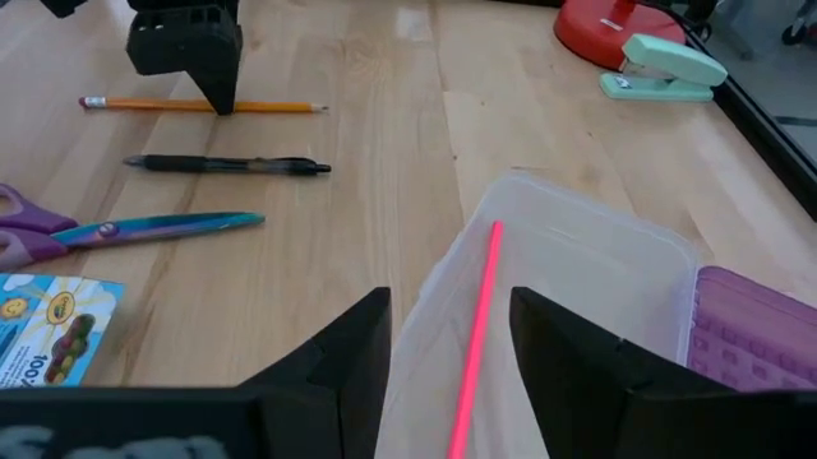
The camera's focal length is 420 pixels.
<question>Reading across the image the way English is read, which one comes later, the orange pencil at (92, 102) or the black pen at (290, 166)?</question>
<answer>the black pen</answer>
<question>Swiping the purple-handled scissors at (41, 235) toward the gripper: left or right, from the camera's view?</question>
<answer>right</answer>
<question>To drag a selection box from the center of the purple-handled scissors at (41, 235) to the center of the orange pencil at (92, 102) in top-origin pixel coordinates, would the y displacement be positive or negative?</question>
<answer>negative</answer>
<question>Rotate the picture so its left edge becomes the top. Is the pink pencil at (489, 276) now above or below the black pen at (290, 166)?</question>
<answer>below</answer>
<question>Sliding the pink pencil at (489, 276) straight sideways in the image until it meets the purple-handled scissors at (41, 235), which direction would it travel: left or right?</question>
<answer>left</answer>
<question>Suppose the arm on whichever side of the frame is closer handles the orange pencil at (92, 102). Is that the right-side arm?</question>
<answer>no</answer>
